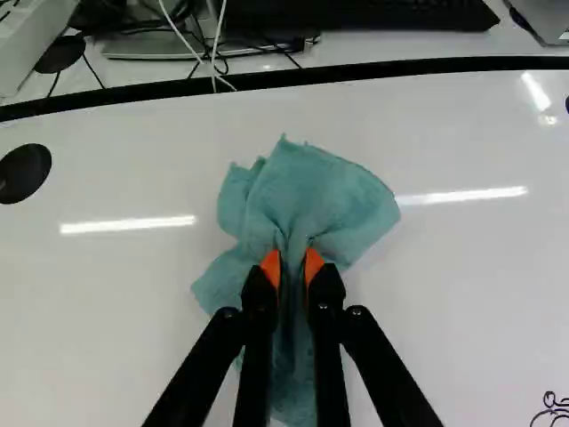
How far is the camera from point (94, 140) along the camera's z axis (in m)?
0.28

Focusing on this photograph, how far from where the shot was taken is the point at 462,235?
0.24 metres

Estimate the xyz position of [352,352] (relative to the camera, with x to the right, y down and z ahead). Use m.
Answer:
(0.033, 0.073, 0.117)

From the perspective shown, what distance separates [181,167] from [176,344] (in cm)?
20.3

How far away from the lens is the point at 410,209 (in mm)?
254

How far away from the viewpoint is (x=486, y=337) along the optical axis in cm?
21.3

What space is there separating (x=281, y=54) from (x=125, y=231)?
33.0cm

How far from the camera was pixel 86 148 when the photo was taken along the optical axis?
0.912ft

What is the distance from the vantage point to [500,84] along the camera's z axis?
0.32 meters

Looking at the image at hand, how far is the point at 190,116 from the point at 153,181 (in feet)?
0.35

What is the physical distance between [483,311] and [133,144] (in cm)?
46.2

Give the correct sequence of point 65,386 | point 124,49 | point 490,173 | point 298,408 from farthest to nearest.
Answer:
point 124,49 > point 490,173 > point 65,386 > point 298,408

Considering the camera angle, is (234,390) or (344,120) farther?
(344,120)

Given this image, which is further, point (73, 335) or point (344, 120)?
point (344, 120)

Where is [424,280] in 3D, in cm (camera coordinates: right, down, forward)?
(14.4, 6.4, 23.0)

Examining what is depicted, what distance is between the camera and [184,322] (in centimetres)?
21.7

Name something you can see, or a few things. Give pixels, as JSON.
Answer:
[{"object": "towel", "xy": [312, 191]}]

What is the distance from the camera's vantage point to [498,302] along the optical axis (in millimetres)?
223
